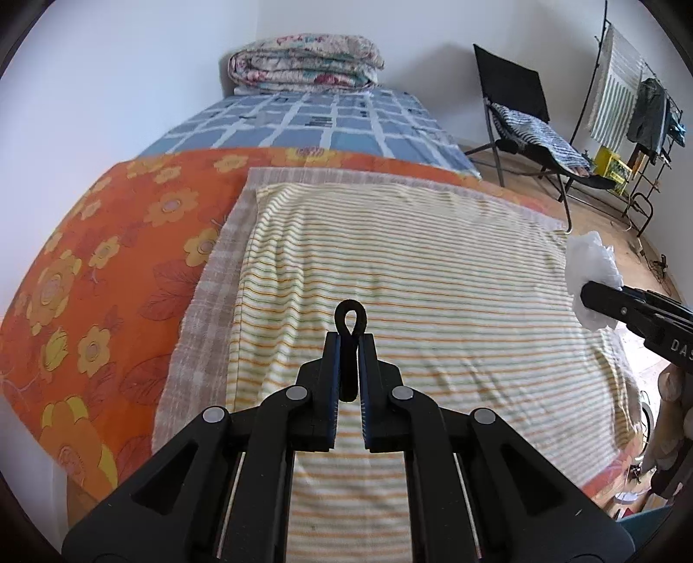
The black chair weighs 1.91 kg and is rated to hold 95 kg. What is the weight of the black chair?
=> The black chair weighs 1.91 kg.
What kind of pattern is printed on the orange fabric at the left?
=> Flowers and leaves
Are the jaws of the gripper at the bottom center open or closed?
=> Closed on a small item
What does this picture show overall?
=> A black two-fingered gripper holds a small black loop in front of layered, patterned cloths on a bed, with a black chair and a clothes rack in the background.
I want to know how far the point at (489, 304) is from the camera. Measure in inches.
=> 11.0
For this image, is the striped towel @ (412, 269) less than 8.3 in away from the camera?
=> Nope.
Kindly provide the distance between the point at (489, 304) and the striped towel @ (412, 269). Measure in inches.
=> 4.0
